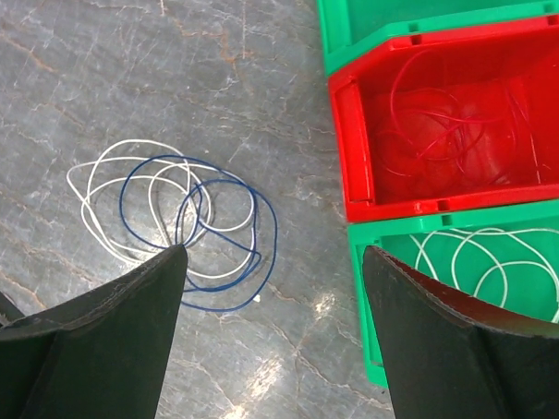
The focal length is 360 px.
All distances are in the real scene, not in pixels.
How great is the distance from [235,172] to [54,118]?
0.592 ft

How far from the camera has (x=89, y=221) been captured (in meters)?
0.324

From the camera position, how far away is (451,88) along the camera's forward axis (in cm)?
30.9

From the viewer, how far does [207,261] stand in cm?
31.5

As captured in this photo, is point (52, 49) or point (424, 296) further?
point (52, 49)

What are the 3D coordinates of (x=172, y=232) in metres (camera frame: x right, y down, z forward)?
(-0.095, 0.020, 0.319)

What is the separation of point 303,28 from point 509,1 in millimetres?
181

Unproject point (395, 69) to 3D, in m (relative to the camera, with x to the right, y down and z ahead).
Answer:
(0.087, -0.104, 0.267)

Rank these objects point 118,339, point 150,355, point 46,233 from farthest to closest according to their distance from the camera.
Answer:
point 46,233 > point 150,355 > point 118,339

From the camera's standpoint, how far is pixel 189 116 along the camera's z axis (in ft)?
1.070

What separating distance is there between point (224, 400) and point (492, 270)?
0.818 feet

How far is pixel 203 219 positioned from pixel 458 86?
25.0 centimetres

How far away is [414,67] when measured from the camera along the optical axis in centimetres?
26.7

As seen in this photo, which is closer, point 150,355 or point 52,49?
point 150,355

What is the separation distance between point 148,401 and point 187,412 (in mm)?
235

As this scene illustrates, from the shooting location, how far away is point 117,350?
8.6cm

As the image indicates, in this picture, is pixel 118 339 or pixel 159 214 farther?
pixel 159 214

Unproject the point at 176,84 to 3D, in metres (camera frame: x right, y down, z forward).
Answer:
(-0.094, -0.115, 0.329)

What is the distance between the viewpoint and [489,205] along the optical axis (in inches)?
9.02

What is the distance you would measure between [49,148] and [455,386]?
1.219 ft

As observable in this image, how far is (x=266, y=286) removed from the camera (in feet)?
1.019

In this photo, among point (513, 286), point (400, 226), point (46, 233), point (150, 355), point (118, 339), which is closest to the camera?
point (118, 339)

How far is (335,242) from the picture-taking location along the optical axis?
310 millimetres
